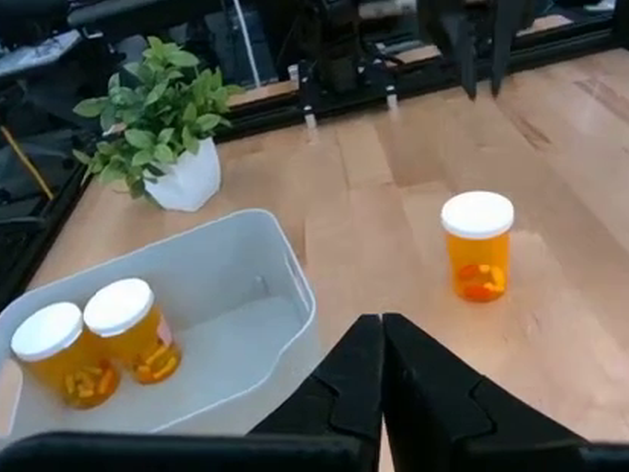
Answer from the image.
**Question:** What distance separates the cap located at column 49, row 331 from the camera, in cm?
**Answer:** 32.1 cm

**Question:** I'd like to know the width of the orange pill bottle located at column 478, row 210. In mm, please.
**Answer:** 38 mm

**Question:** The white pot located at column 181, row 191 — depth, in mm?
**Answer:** 497 mm

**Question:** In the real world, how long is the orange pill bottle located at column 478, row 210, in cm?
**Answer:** 7.4 cm

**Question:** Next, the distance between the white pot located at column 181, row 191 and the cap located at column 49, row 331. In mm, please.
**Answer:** 212 mm

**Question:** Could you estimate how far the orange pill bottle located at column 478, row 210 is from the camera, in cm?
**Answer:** 32.3 cm

